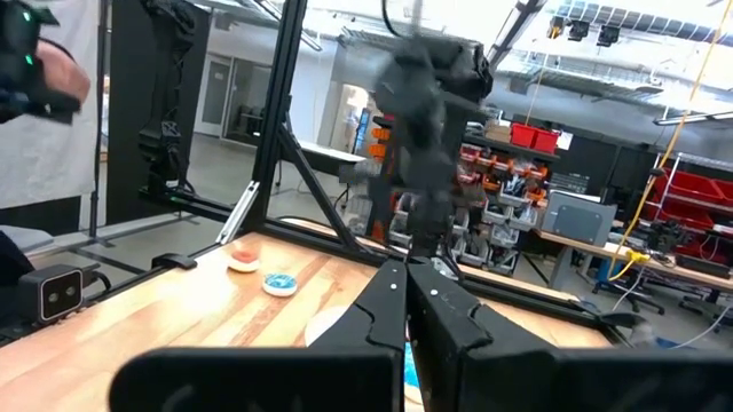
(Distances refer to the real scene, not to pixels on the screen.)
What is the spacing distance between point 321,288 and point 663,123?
494.5 centimetres

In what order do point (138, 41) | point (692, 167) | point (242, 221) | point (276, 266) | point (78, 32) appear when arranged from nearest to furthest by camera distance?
point (276, 266) → point (242, 221) → point (78, 32) → point (138, 41) → point (692, 167)

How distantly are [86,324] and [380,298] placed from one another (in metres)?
0.451

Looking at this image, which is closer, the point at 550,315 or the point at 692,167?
the point at 550,315

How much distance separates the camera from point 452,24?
13.031 feet

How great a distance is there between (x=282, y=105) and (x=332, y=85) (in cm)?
429.3

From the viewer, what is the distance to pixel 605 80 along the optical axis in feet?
13.445

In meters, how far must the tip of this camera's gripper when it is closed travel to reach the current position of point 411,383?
0.343

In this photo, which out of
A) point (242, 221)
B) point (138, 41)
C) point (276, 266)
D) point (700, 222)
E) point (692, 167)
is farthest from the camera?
point (692, 167)

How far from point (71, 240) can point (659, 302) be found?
4.807 meters

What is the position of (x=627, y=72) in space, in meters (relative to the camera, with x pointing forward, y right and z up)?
(4.047, 2.858, 1.496)

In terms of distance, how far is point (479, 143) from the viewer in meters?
2.264

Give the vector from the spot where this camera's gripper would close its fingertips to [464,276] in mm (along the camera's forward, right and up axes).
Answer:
(684, 195, -129)

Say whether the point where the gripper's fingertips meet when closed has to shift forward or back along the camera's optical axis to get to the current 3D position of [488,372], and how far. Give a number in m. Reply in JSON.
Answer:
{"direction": "back", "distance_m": 0.061}

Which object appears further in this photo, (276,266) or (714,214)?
(714,214)

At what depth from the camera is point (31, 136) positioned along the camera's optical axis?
1.935 m

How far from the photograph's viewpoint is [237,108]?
4737 mm

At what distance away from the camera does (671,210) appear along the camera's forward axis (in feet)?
11.053

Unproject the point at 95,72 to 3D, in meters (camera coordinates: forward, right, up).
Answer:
(2.190, -1.636, 0.810)

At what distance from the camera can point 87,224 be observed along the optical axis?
2409mm

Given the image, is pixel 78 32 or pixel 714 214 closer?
pixel 78 32

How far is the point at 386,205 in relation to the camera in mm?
471

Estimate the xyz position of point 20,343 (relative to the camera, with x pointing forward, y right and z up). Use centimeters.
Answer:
(34.3, -32.7, -12.8)

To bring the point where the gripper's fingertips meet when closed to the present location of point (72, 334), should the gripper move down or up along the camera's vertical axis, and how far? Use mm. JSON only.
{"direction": "down", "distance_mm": 110}

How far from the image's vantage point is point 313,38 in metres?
4.759

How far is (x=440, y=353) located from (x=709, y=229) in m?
4.325

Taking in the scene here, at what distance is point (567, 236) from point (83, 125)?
2.947 metres
